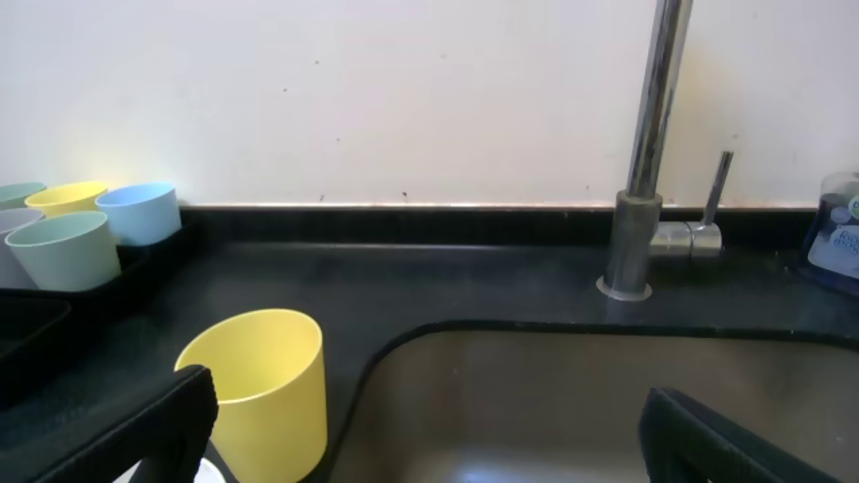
* **the faucet z distance from camera:** 380 millimetres
* **the faucet L-R distance from jaws:** right by 184 millimetres
